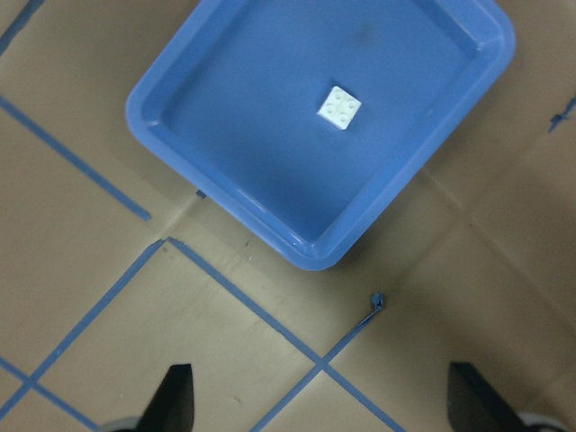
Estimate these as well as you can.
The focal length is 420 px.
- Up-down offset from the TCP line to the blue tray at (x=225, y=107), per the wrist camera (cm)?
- Viewed through the wrist-mounted camera, the blue tray is displaced vertically from the gripper's boresight by 14.1 centimeters up.
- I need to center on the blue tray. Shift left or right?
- Aligning the TCP with the blue tray requires a shift to the left.
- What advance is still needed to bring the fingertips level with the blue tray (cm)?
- The forward offset of the blue tray from the gripper's fingertips along the gripper's axis is 29.5 centimeters.
